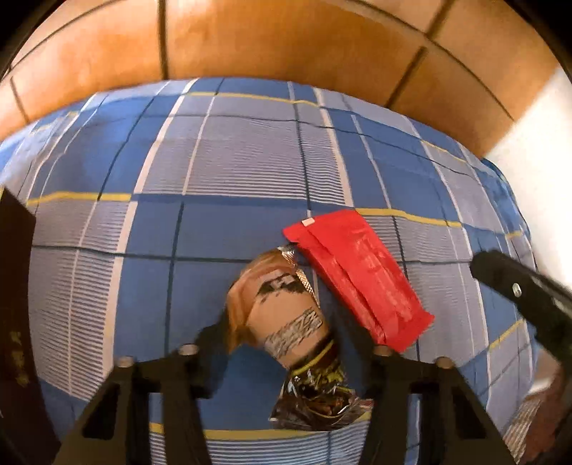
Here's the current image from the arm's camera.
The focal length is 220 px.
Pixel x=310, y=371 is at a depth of 0.090 meters.
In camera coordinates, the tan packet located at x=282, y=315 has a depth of 0.097 meters.
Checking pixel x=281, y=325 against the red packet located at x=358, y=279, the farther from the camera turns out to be the red packet located at x=358, y=279.
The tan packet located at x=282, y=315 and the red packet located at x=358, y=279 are 0.062 meters apart.
